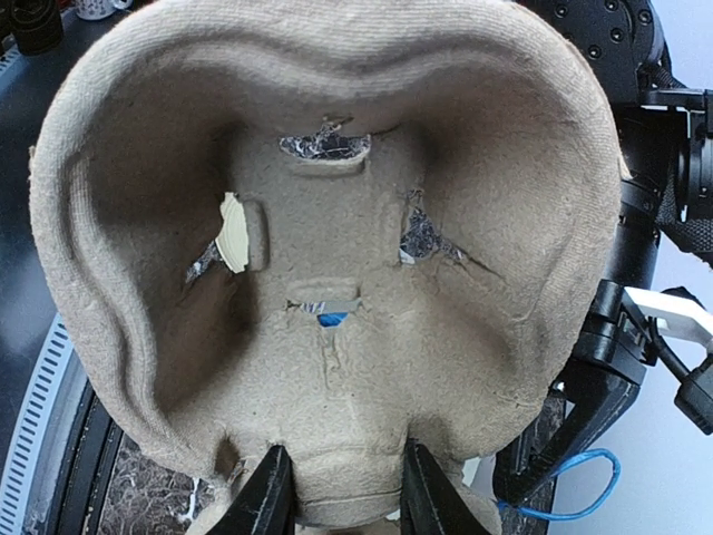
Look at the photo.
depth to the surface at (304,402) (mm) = 94
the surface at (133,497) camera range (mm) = 326
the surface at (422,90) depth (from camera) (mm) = 59
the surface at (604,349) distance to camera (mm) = 108
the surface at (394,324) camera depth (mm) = 107
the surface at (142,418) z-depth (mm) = 72
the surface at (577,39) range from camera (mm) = 123
